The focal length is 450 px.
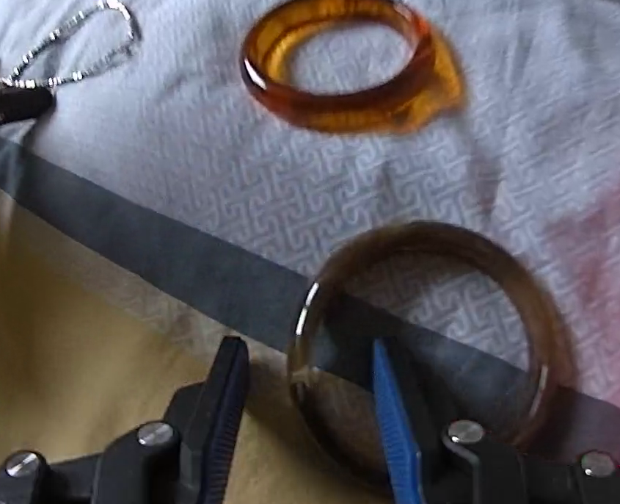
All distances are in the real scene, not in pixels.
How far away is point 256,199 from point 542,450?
4.53 inches

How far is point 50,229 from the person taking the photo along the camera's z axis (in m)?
0.158

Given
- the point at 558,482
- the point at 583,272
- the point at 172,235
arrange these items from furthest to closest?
the point at 172,235
the point at 583,272
the point at 558,482

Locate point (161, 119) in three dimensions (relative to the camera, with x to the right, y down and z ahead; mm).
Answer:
(-58, -51, 164)

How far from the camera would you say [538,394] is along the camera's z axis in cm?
10.9

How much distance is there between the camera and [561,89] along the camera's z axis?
142mm

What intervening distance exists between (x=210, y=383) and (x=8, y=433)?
0.328ft

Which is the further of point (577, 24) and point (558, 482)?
point (577, 24)

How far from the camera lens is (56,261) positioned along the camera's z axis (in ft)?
0.496

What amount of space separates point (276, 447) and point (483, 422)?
56 millimetres

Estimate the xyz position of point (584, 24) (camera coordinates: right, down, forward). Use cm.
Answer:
(12.1, -9.8, 15.2)

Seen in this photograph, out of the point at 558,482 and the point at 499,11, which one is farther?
the point at 499,11

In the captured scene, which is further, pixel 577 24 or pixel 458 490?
pixel 577 24

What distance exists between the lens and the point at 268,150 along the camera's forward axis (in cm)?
14.9

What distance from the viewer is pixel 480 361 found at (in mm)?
115

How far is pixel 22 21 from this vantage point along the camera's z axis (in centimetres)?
23.1

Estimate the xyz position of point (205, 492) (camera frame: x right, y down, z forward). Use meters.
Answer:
(-0.018, 0.041, 0.067)

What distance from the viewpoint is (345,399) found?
116 millimetres

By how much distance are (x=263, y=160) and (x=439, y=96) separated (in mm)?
66

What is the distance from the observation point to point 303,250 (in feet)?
0.438

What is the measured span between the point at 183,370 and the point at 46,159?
0.390ft

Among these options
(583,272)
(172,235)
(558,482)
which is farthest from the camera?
(172,235)

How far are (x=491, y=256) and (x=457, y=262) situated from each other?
0.033 ft
